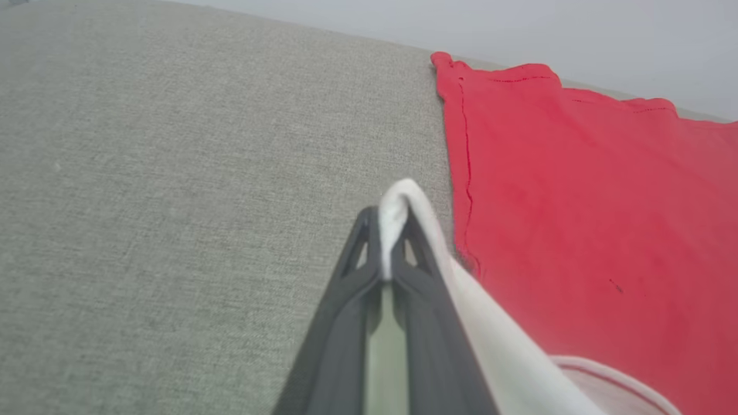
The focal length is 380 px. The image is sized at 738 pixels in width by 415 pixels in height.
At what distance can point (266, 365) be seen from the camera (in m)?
0.153

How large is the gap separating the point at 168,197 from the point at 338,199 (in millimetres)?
84

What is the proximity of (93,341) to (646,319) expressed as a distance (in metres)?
0.247

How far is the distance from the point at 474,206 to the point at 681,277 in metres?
0.127

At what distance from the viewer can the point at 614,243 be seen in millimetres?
213

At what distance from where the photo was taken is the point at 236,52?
313 millimetres

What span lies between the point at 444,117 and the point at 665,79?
497mm

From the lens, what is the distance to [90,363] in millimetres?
146

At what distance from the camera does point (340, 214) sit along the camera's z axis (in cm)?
20.3

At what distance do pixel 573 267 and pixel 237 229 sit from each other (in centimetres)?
17.5

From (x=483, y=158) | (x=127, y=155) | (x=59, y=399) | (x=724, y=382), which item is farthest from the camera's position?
(x=483, y=158)

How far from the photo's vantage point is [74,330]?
0.152m

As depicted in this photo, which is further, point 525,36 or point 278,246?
point 525,36

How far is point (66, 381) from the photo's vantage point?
141mm

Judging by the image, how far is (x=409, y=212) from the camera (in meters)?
0.092

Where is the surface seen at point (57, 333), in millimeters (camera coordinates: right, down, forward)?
(-117, 47, 151)

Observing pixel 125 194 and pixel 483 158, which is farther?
pixel 483 158

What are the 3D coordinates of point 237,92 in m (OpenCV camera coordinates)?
(-0.091, -0.080, 0.268)

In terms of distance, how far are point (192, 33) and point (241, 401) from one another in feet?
1.006

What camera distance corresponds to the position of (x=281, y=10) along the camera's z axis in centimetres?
53.7

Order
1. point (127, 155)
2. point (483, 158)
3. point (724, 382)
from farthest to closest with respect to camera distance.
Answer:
point (483, 158), point (127, 155), point (724, 382)

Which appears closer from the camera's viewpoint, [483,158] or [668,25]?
[483,158]

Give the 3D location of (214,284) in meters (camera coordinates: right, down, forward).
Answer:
(-0.066, 0.033, 0.170)
